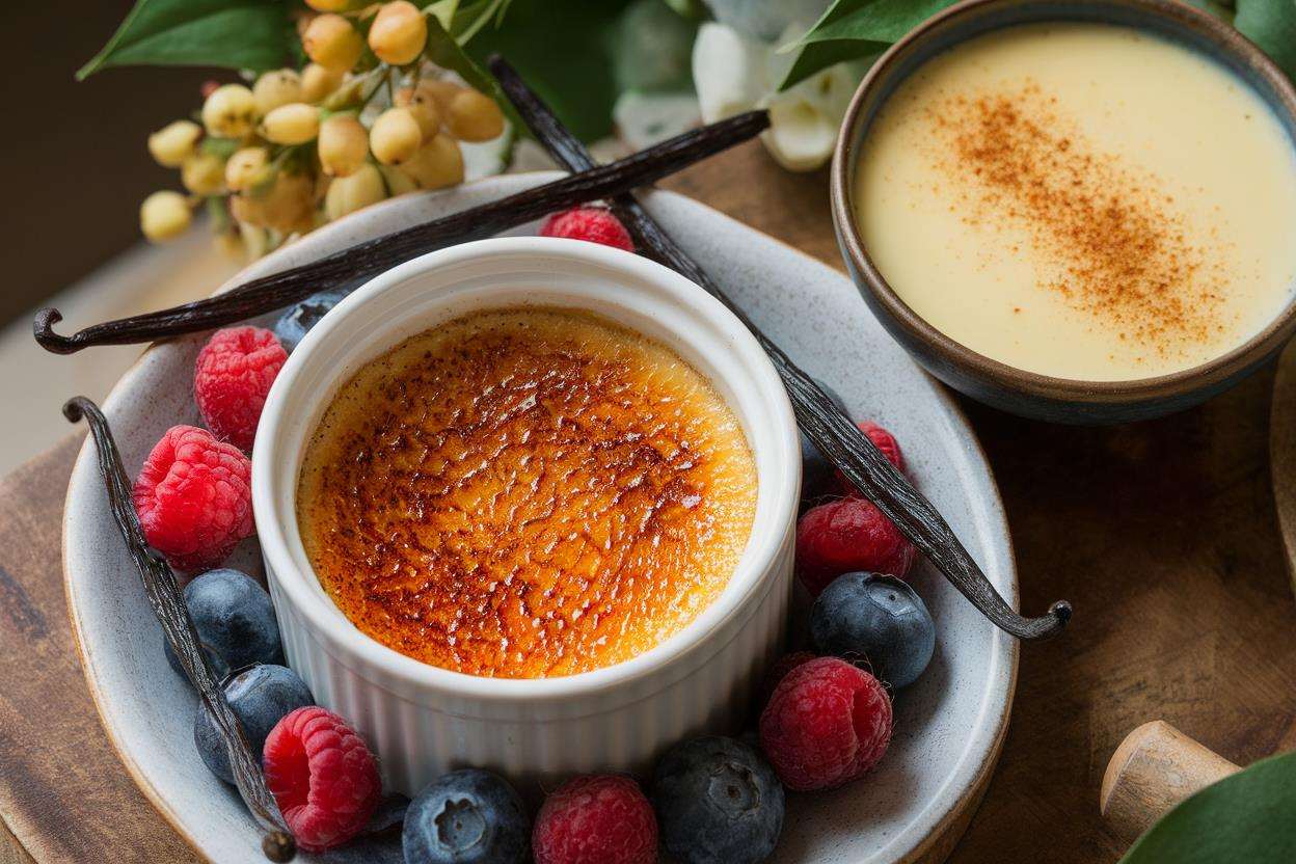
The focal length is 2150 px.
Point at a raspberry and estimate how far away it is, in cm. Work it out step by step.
Location: (320, 778)
Edges: (298, 708), (343, 842)
Span in pixels = √((343 − 298)² + (842 − 708)²) = 141 px
Actual span ≈ 2.2 cm
Depth = focal length × actual span / span in pixels = 2150 × 2.2 / 141 = 33.5 cm
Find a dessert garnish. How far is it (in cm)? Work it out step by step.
Location: (406, 241)
Edges: (48, 350), (768, 122)
Span in pixels = √((768 − 48)² + (350 − 122)²) = 755 px
Actual span ≈ 13.8 cm
Depth = focal length × actual span / span in pixels = 2150 × 13.8 / 755 = 39.3 cm
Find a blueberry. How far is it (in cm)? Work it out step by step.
Location: (875, 624)
Edges: (819, 595), (930, 654)
Span in pixels = √((930 − 819)² + (654 − 595)²) = 126 px
Actual span ≈ 2.1 cm
Depth = focal length × actual span / span in pixels = 2150 × 2.1 / 126 = 35.8 cm
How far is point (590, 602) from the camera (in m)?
0.356
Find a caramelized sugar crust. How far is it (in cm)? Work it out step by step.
Location: (527, 496)
Edges: (297, 508), (756, 481)
Span in pixels = √((756 − 297)² + (508 − 481)²) = 460 px
Actual span ≈ 7.8 cm
Depth = focal length × actual span / span in pixels = 2150 × 7.8 / 460 = 36.5 cm
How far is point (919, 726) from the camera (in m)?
0.357
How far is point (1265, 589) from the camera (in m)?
0.393
